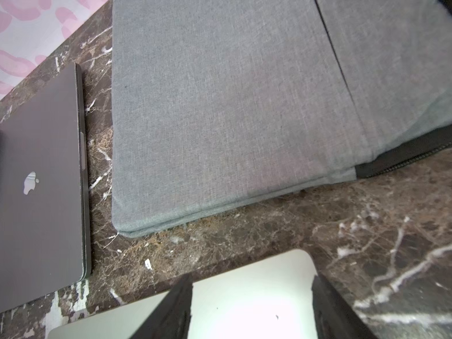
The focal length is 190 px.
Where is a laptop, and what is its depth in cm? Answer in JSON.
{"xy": [38, 246], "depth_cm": 25.1}
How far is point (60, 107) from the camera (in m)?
0.29
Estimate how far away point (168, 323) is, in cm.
6.8
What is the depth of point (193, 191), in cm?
16.0
